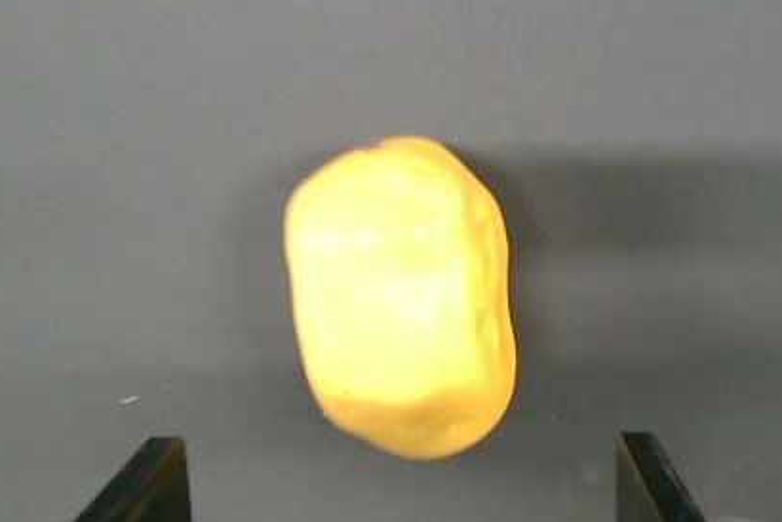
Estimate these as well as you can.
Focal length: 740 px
The left/right displacement of the potato relative to the tool tip is 2 mm left.
In end-effector coordinates, the vertical delta from the gripper's pointing axis to the potato is 38 mm up.
The potato lies ahead of the gripper tips, along the gripper axis, by 21 mm.
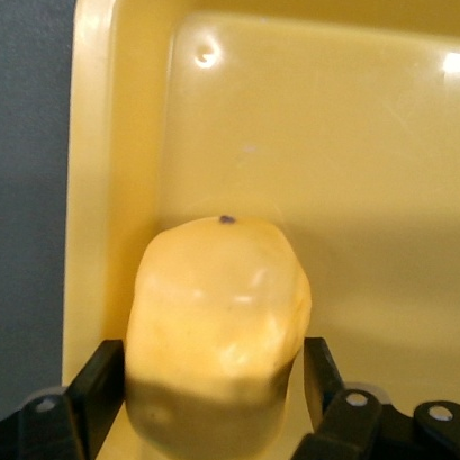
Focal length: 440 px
The left/right displacement of the potato relative to the tool tip is 3 mm right.
In end-effector coordinates, the vertical delta from the gripper's pointing axis to the potato is 31 mm up.
